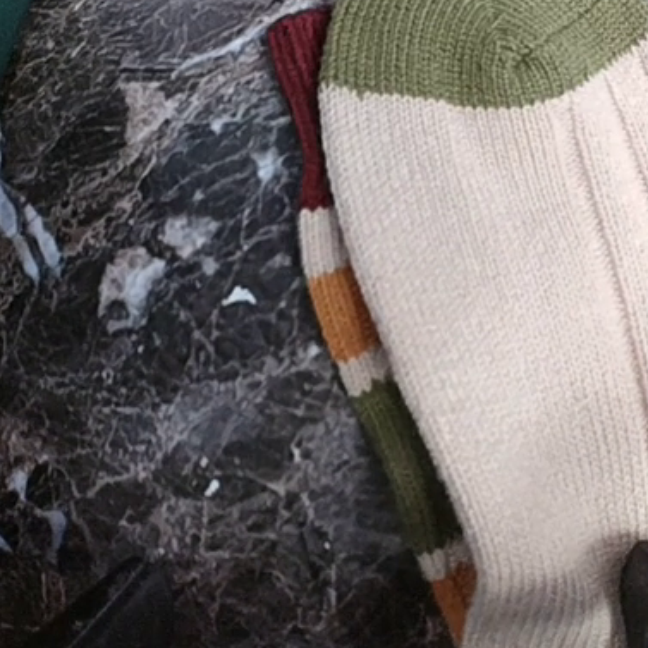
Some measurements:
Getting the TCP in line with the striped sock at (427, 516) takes 0.00 m right and 0.01 m up.
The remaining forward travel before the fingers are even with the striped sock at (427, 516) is 0.01 m.
